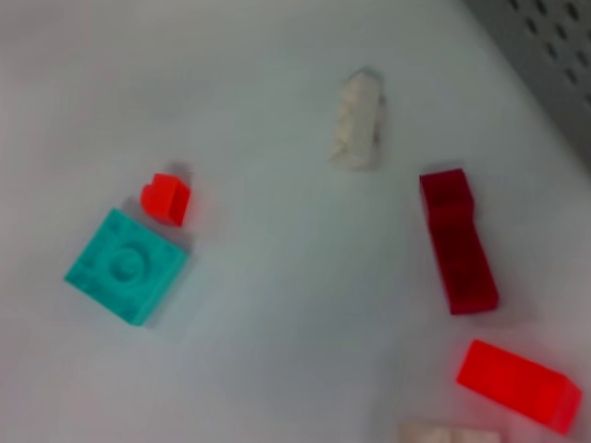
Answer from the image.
Measured from the camera, is the spot at (8,12) farther than the spot at (74,387)?
A. Yes
B. No
Answer:
A
For this image, determine the depth of the dark red block at pixel (458,240).
A. 13.5 centimetres
B. 20.1 centimetres
Answer:
B
the spot at (293,339) further than 9 centimetres from cam
A. Yes
B. No
Answer:
A
depth from camera for the spot at (315,428)
A. 37.0 centimetres
B. 20.0 centimetres
Answer:
B
How far back from the lens is the spot at (366,94)?
A. 5.8 centimetres
B. 3.0 centimetres
C. 11.2 centimetres
D. 21.7 centimetres
Answer:
D
How far from the camera would you say the spot at (177,377) is?
A. 21.0 centimetres
B. 13.6 centimetres
Answer:
A
distance camera the spot at (21,403)
A. 80.2 centimetres
B. 41.5 centimetres
C. 21.5 centimetres
D. 11.1 centimetres
Answer:
C
